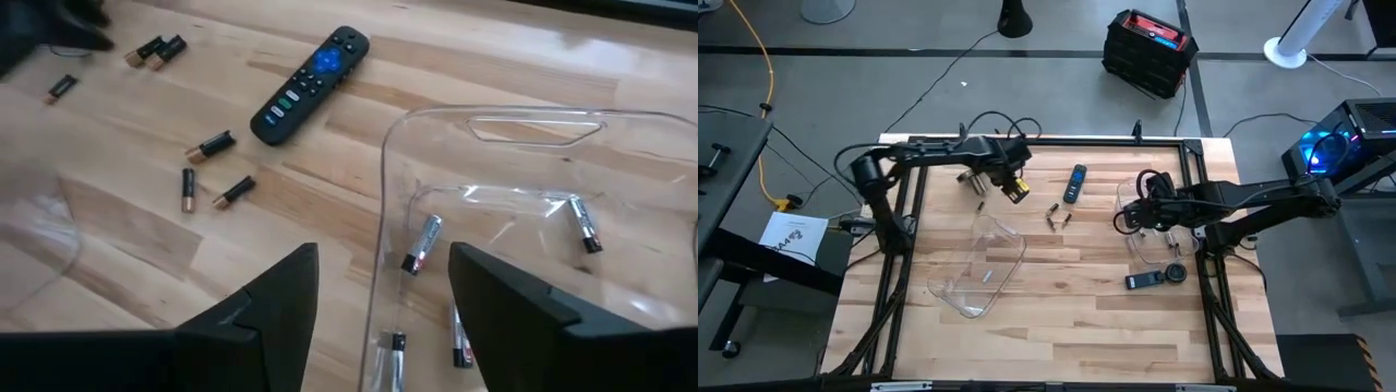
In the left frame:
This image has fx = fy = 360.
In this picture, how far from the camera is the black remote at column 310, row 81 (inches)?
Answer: Roughly 13.1 inches
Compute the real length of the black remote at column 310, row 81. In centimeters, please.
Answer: Roughly 14.2 centimeters
